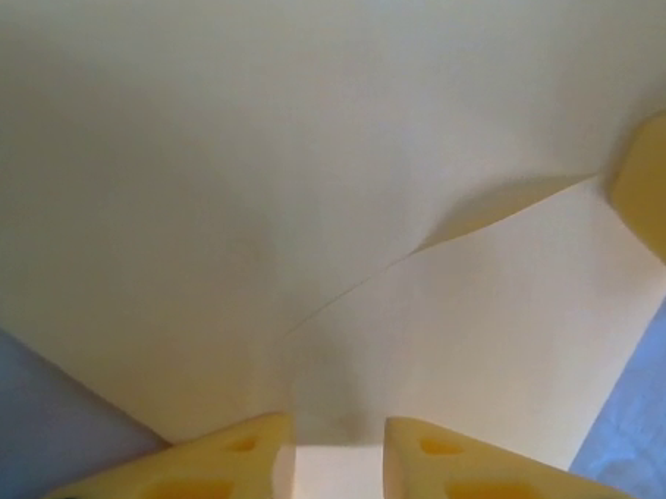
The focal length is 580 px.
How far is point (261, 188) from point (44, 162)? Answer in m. 0.028 meters
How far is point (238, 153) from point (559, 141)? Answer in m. 0.079 meters
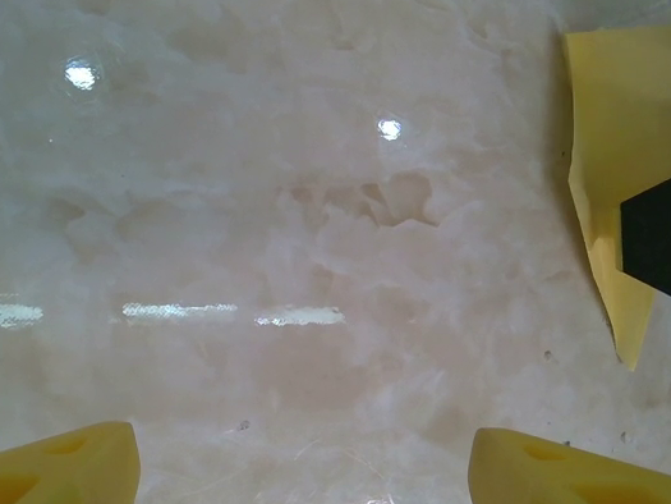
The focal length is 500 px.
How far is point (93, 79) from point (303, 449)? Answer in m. 0.172 meters
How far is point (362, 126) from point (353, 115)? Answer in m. 0.006 meters
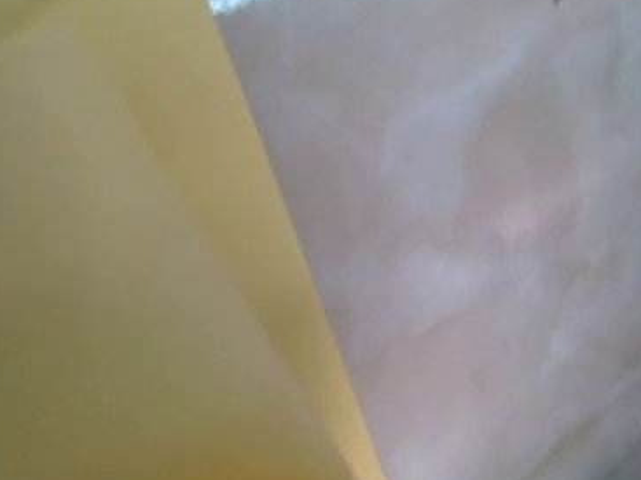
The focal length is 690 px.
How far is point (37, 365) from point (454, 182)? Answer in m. 0.051 meters
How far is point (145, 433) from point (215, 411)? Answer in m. 0.008 meters
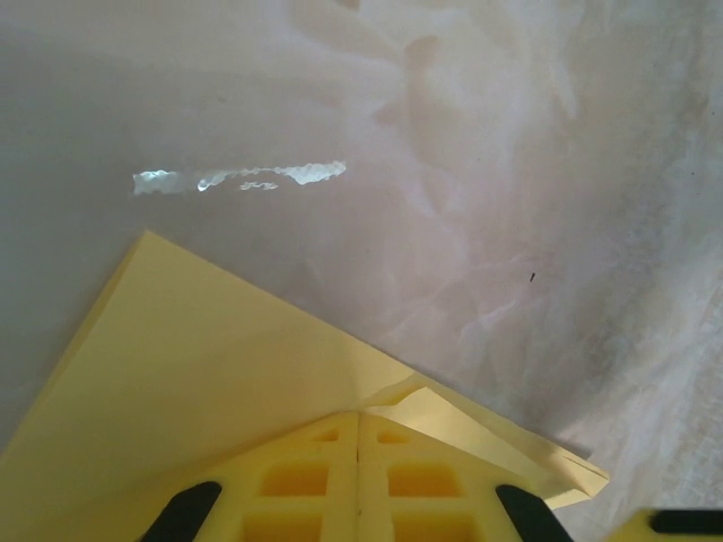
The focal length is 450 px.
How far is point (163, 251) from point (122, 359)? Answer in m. 0.016 meters
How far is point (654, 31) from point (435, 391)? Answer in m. 0.116 meters
